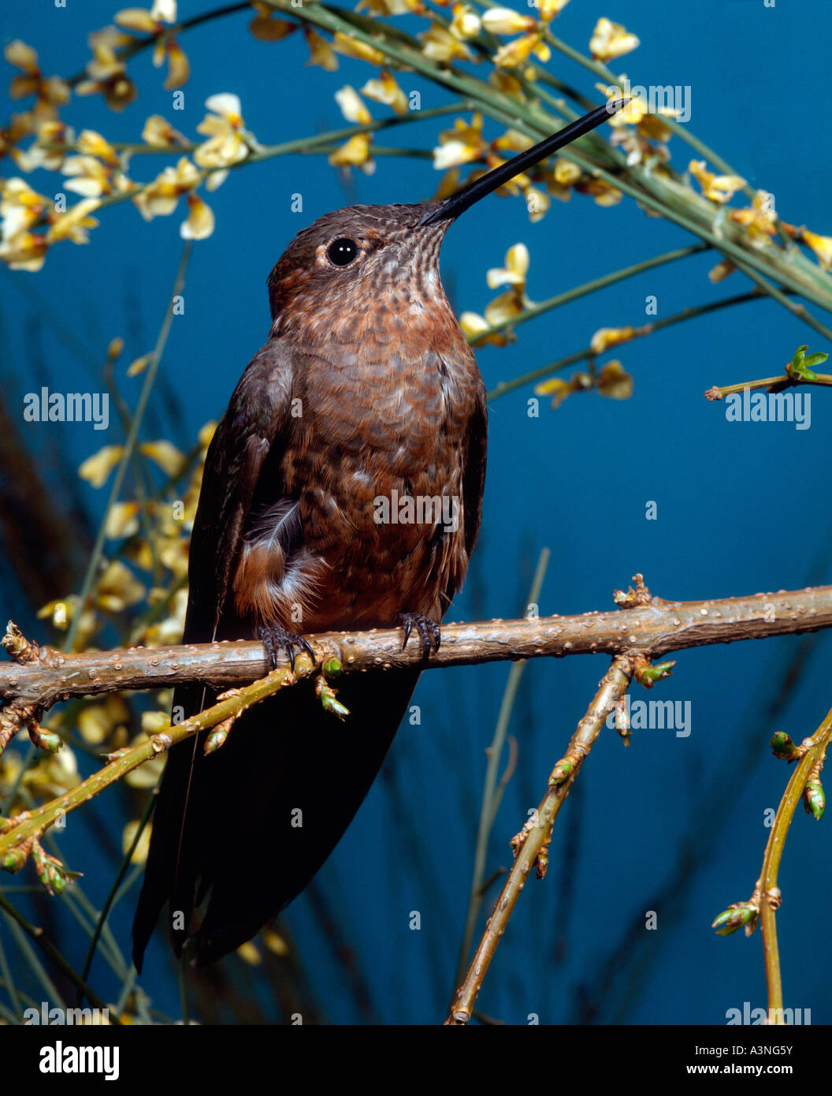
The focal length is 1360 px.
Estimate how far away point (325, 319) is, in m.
0.256
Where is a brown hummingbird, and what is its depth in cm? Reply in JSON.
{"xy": [323, 548], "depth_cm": 25.3}
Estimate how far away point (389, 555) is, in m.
0.254
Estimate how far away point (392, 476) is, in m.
0.248
